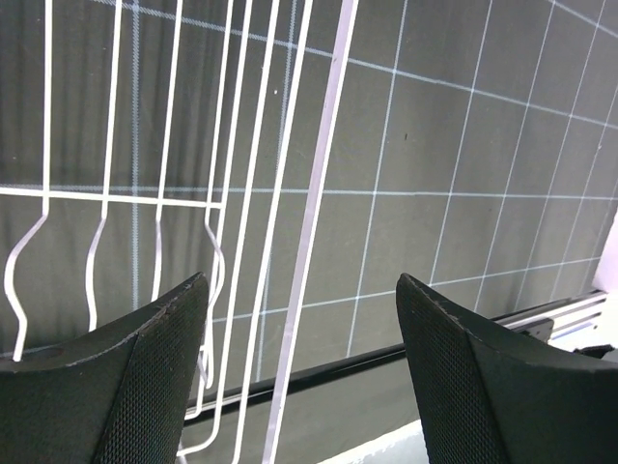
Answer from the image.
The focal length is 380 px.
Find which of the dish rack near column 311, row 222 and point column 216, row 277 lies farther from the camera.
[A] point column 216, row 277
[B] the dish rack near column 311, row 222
A
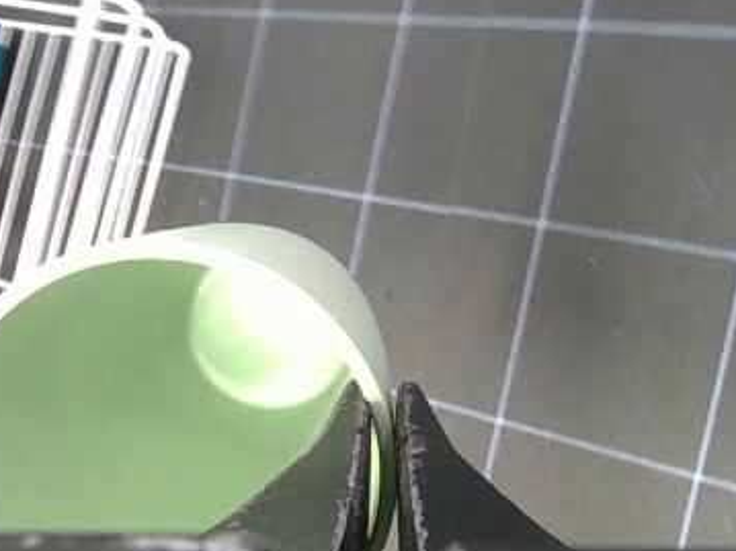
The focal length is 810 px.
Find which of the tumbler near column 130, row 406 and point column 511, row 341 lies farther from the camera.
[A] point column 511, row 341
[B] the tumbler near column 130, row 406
A
